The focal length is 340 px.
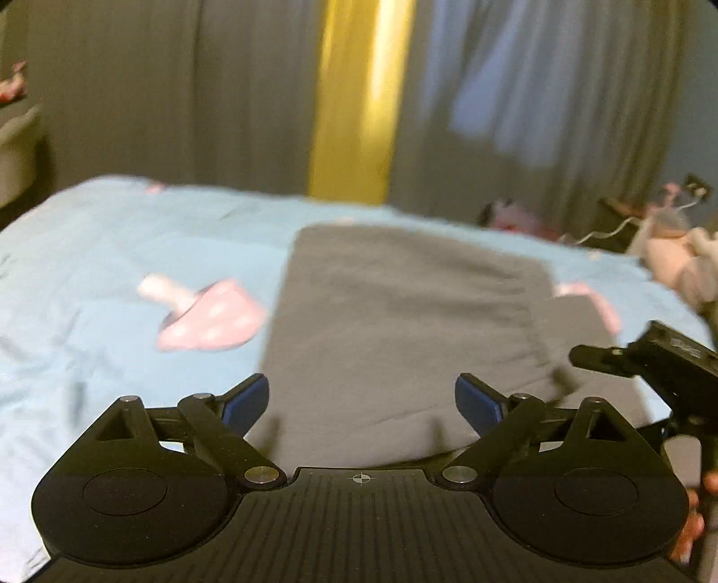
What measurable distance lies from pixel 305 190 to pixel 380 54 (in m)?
0.582

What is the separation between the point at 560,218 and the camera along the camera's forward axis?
1457 millimetres

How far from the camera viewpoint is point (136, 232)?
391 millimetres

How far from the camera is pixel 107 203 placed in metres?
0.437

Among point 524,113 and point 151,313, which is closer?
point 151,313

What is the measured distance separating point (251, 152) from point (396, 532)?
1.261 m

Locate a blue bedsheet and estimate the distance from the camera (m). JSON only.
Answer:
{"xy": [112, 250], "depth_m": 0.348}

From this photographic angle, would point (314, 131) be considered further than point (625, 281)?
Yes

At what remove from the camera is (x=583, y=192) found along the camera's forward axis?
1369mm

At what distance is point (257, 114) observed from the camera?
3.298 feet

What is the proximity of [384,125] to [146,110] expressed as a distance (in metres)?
0.886

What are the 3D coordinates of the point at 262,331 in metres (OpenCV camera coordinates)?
(-0.086, 0.024, 0.295)

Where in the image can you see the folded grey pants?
(404,323)

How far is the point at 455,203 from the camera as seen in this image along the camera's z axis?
1323 millimetres

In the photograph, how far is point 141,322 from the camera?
10.86 inches

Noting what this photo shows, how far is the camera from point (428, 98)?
1.008 metres

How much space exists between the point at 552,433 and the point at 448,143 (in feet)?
4.152

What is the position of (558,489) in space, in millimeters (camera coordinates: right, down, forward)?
(41, 37, 52)

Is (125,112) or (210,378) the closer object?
(210,378)
